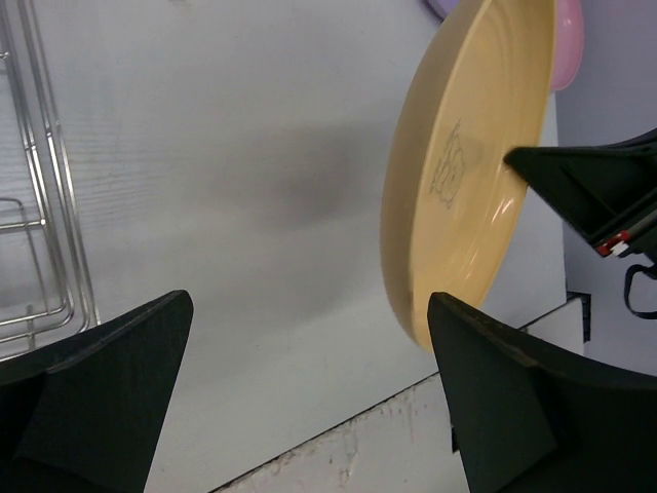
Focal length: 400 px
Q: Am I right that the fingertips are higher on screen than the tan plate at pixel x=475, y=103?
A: No.
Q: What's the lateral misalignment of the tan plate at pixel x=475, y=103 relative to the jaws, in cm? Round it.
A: Right by 9 centimetres.
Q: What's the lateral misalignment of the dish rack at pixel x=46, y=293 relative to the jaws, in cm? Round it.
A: Left by 20 centimetres.
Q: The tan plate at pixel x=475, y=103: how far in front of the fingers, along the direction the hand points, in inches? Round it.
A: 5 inches.
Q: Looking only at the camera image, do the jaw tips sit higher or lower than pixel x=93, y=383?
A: Higher.
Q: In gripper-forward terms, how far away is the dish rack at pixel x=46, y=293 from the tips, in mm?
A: 81 millimetres.
